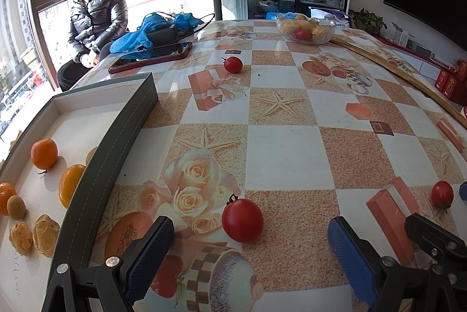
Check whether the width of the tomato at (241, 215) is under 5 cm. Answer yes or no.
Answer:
Yes
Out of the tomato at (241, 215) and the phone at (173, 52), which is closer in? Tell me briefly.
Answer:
the tomato
